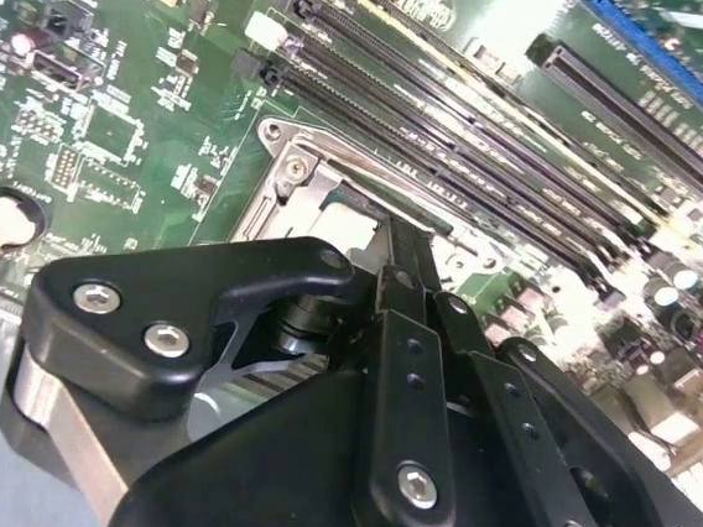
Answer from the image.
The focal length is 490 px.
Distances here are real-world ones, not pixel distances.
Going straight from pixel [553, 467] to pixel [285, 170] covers 12.5 cm.
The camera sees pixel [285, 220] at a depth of 17.6 cm.
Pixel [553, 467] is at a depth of 7.6 cm.
